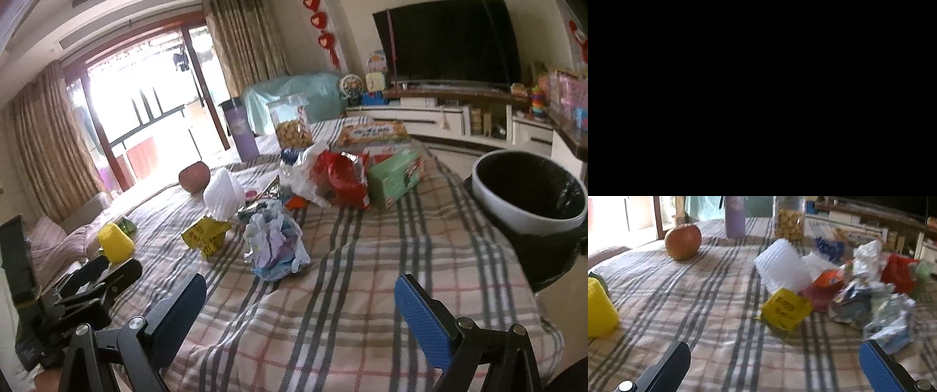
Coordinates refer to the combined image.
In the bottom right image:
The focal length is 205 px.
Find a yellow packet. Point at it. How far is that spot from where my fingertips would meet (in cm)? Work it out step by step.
Where the fingertips would meet: at (775, 337), depth ≈ 13.1 cm
Yellow packet: at (786, 310), depth ≈ 22.2 cm
Ahead = object depth - fingertip depth = 22.2 - 13.1 = 9.1 cm
Right of the fingertips ≈ 1.2 cm
Down from the fingertips ≈ -0.6 cm
Straight-line distance = √(ahead² + right² + down²) = √(9.1² + 1.2² + (-0.6)²) = 9.2 cm
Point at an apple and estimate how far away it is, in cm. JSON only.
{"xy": [683, 241], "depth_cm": 42.0}
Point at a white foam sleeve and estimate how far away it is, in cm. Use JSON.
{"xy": [783, 269], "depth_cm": 27.5}
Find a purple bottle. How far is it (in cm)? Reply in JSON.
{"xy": [735, 206], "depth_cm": 53.4}
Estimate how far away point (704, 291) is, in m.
0.308
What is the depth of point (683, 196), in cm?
212.5
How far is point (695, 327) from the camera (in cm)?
24.0
